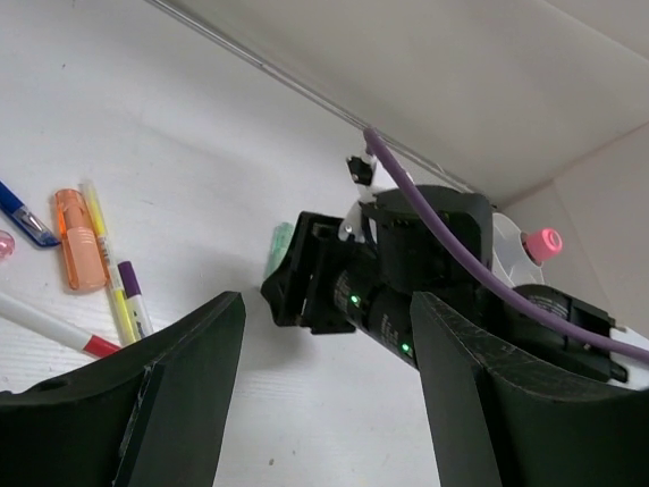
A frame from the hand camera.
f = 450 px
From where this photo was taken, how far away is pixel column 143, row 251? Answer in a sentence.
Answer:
It's 383mm away.
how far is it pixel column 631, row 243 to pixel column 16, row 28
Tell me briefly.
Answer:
Somewhere around 918mm.
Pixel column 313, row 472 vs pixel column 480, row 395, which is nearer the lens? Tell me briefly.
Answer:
Closer: pixel column 480, row 395
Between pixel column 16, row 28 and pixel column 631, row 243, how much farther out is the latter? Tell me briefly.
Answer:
Something like 365mm.
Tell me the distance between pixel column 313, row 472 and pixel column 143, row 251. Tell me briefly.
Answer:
About 245mm apart.
